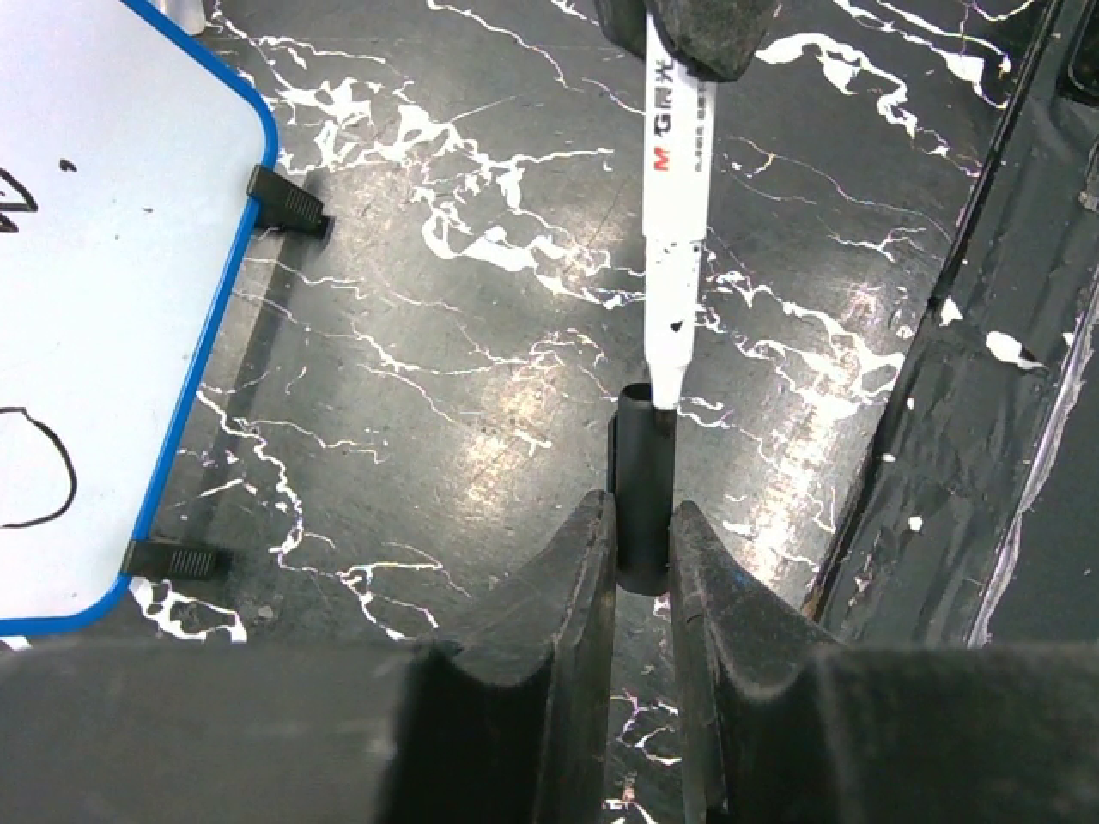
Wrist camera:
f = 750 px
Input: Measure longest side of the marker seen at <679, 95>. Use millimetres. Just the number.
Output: 56
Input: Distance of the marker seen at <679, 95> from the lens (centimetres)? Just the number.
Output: 10.2
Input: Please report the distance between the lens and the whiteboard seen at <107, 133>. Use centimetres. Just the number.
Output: 23.8
